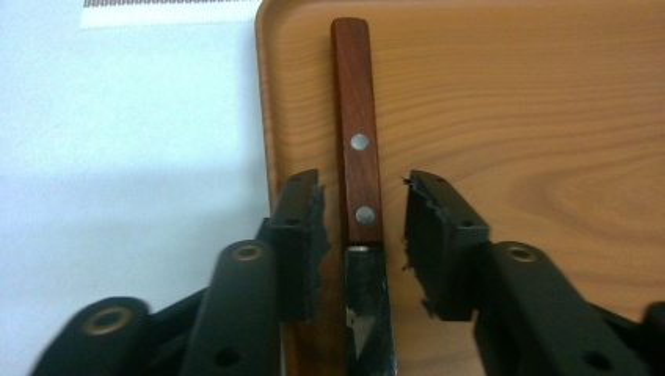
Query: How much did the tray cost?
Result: Can't tell from a photo.
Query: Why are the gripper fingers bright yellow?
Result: They aren't yellow, they're black.
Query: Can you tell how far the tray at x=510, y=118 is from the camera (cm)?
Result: It's about 14.5 cm away.
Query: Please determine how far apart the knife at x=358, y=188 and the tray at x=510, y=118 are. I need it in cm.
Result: Around 8.0 cm.
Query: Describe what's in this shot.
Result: A black two-fingered gripper is positioned around a wooden-handled utensil with a metal blade, lying on a brown wood-grain tray over a white surface.
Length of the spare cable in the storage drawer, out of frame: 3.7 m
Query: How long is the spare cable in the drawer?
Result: 3.7 m
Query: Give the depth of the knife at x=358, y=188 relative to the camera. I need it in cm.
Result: That's 11.5 cm.
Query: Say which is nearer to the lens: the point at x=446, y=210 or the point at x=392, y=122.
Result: The point at x=446, y=210 is closest.
